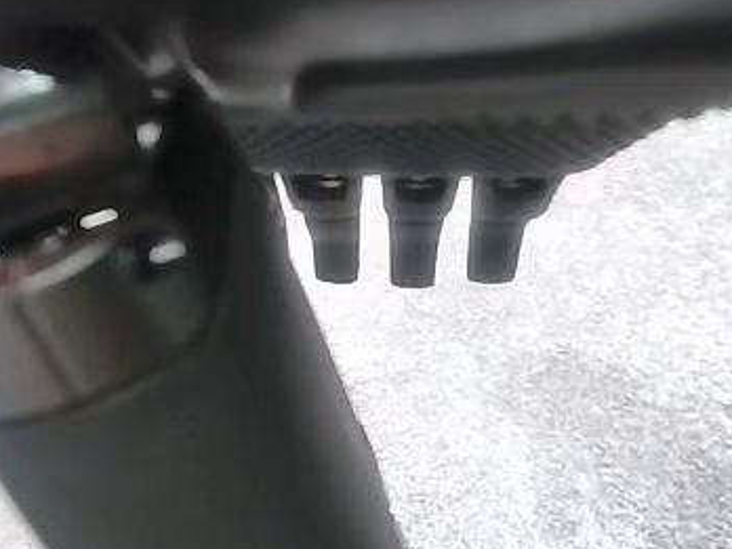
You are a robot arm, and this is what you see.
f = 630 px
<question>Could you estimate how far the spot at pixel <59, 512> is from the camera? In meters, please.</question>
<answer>Roughly 0.063 meters.</answer>
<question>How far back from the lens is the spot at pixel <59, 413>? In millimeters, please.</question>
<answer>Close to 57 millimeters.</answer>
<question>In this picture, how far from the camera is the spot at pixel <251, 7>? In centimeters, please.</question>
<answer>Looks like 5.2 centimeters.</answer>
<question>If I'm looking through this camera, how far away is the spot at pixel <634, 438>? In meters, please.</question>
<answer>0.486 meters from the camera.</answer>
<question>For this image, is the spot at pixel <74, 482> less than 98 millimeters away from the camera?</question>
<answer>yes</answer>
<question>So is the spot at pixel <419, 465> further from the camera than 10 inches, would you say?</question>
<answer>yes</answer>
